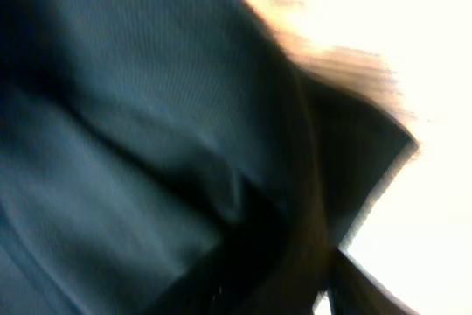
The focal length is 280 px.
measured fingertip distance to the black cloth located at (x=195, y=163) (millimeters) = 86
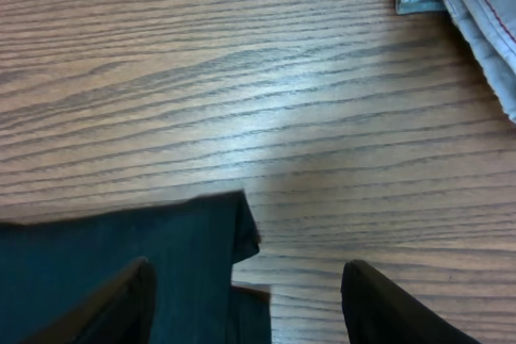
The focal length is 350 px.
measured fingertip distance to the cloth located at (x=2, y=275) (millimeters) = 225
